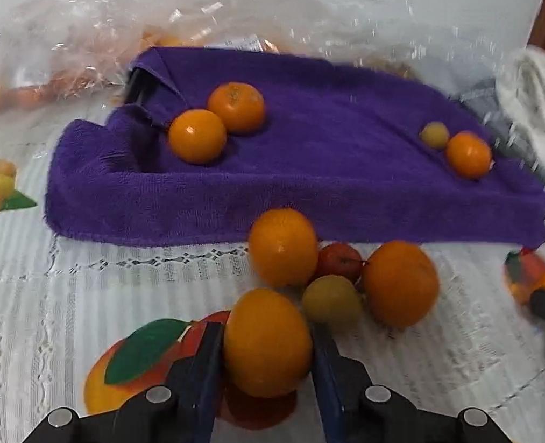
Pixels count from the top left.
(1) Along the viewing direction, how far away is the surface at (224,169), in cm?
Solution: about 19.8 centimetres
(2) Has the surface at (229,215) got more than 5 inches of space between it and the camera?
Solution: yes
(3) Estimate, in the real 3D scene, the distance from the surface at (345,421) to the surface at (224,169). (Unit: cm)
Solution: about 15.9 centimetres
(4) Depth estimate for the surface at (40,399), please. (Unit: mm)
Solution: about 90 millimetres
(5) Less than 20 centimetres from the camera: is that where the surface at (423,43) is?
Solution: no
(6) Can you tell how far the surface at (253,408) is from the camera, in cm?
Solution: about 10.9 centimetres
